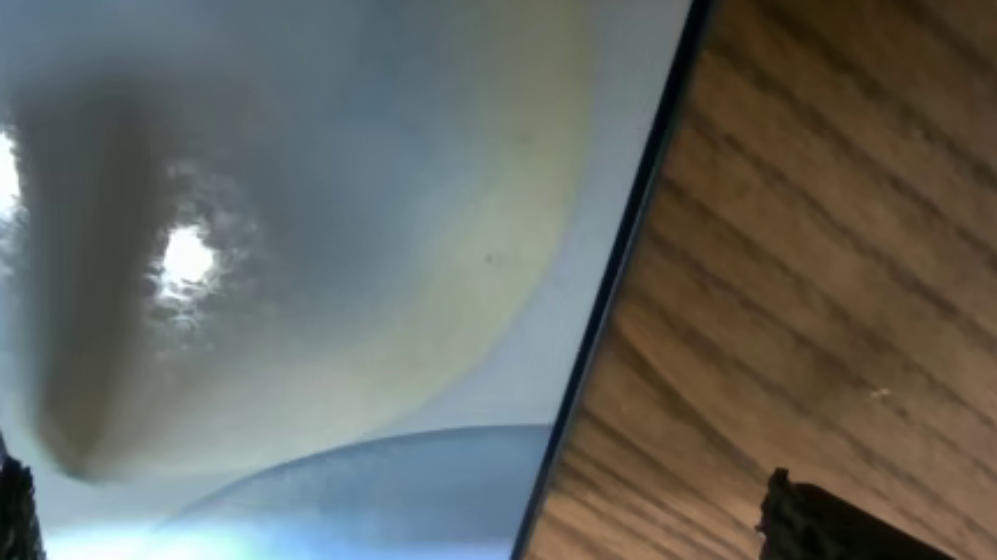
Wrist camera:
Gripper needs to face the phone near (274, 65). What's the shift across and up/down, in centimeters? 1.0 cm to the left, 5.8 cm up
